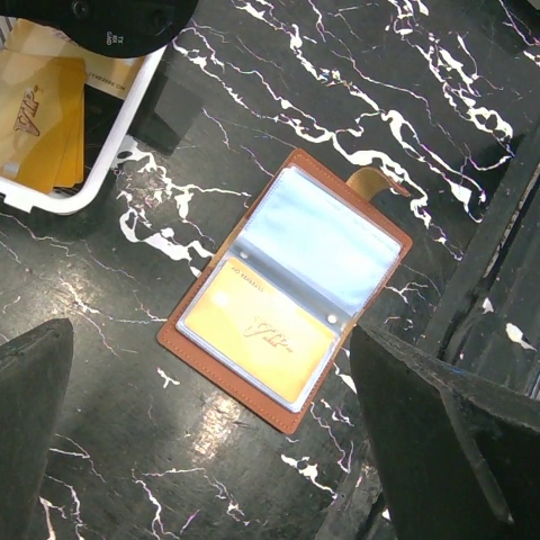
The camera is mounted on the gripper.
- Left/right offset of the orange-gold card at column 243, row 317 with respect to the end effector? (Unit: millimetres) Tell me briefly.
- Close to 19 millimetres right.
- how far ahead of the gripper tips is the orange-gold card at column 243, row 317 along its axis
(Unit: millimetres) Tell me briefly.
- Around 93 millimetres forward.
